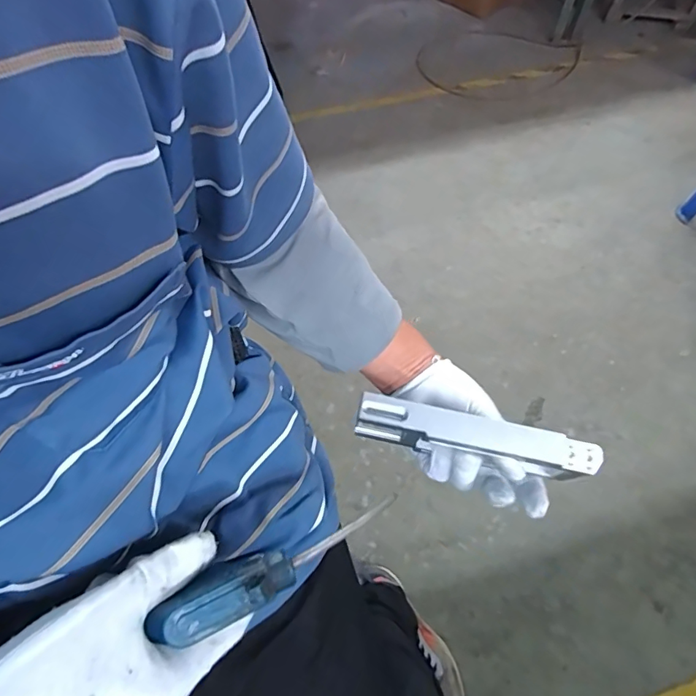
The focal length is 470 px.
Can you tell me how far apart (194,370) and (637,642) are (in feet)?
2.901

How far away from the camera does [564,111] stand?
147.1 centimetres

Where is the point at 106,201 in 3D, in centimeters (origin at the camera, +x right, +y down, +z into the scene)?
(-9.9, -6.0, 19.0)

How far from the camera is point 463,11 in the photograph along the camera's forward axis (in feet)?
5.702

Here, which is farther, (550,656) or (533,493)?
(550,656)

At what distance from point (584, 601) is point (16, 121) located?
994 millimetres

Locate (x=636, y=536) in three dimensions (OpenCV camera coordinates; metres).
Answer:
(0.531, 0.346, 0.863)

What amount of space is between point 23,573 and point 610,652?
88.7 cm

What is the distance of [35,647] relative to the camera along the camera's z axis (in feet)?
0.702

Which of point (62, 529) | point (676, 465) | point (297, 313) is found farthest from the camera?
point (676, 465)

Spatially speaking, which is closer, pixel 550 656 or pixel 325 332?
pixel 325 332

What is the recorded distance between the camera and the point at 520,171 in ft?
4.511

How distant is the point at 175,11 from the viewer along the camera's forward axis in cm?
17.4

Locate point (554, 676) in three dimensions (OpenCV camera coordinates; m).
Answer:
(0.335, 0.533, 0.762)

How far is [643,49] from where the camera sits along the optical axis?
1.567 metres

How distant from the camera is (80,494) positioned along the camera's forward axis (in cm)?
26.2

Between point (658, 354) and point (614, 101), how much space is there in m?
0.883

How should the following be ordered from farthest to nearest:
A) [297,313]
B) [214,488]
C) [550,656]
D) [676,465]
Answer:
[676,465], [550,656], [297,313], [214,488]

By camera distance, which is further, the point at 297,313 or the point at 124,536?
the point at 297,313

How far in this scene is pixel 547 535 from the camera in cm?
88.7

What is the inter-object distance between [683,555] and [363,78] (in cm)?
152.5

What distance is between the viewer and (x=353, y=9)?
174.6 cm

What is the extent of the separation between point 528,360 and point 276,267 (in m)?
0.852
